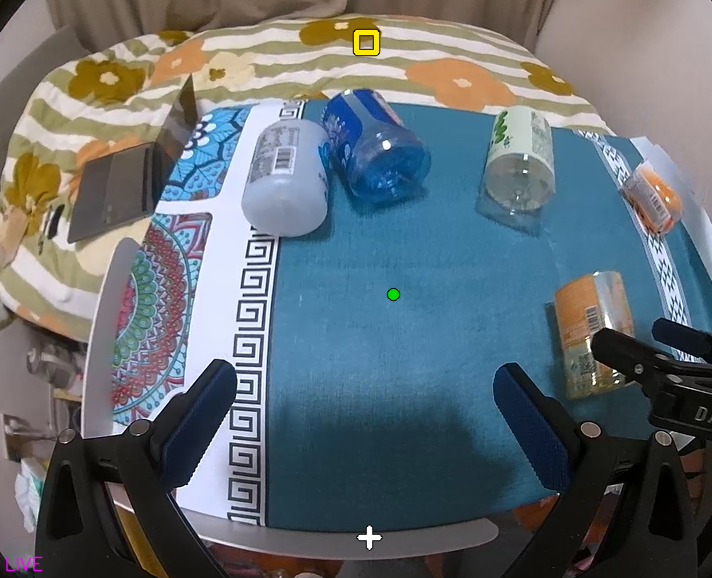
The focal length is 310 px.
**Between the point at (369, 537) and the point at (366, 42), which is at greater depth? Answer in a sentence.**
Between the point at (369, 537) and the point at (366, 42), the one lying at greater depth is the point at (366, 42).

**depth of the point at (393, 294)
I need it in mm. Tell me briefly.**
The point at (393, 294) lies at roughly 210mm from the camera.

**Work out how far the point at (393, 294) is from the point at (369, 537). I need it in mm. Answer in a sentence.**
Between the point at (393, 294) and the point at (369, 537), the distance is 166mm.

